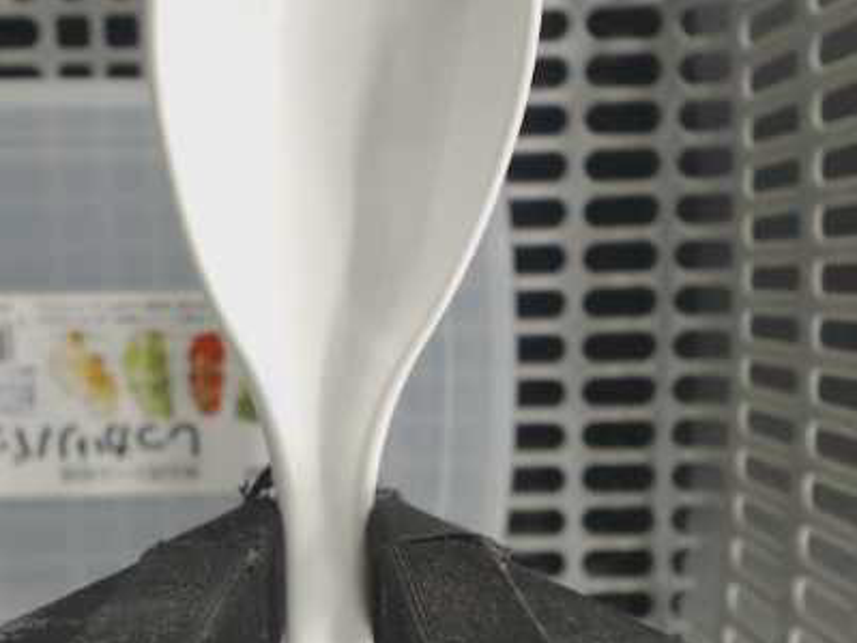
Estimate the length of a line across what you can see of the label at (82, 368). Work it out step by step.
Real size: about 5.3 cm
Edges: (81, 296), (86, 496)
Size in pixels = sqrt((86 - 81)^2 + (496 - 296)^2) = 200 px
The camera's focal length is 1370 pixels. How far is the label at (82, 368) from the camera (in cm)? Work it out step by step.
Distance from the camera = focal length * real size / size in pixels = 1370 * 5.3 / 200 = 36.3 cm
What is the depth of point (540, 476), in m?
0.463
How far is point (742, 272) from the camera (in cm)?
42.7
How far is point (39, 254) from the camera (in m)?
0.356
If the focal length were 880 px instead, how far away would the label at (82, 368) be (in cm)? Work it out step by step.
Distance from the camera = focal length * real size / size in pixels = 880 * 5.3 / 200 = 23.3 cm
